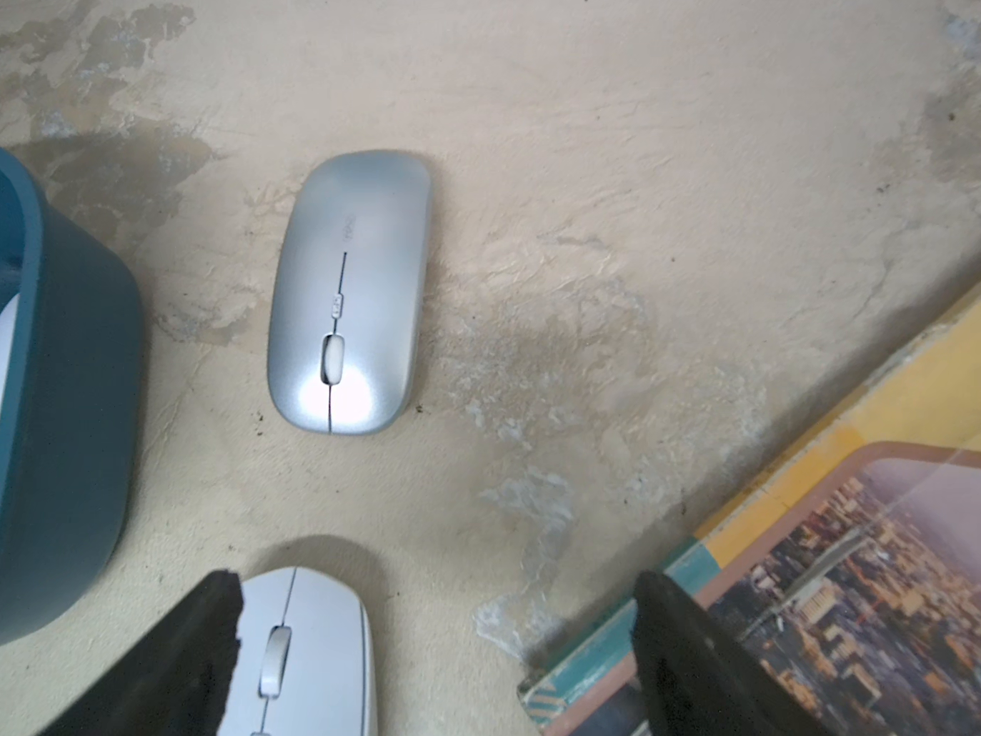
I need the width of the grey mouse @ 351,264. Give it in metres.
0.056 m
